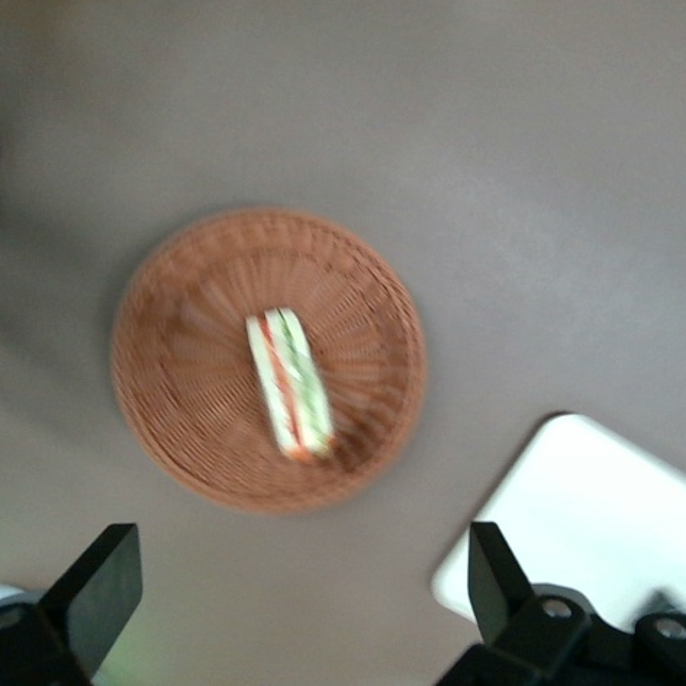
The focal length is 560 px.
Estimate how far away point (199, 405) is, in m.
0.574
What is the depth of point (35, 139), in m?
0.530
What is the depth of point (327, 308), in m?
0.561
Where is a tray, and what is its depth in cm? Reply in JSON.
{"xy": [630, 548], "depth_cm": 64.6}
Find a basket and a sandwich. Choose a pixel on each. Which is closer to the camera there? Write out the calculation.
Basket: at (180, 425), depth: about 56.7 cm
Sandwich: at (289, 382), depth: about 49.8 cm
Comparison: 49.8 < 56.7
Closer to the camera: sandwich
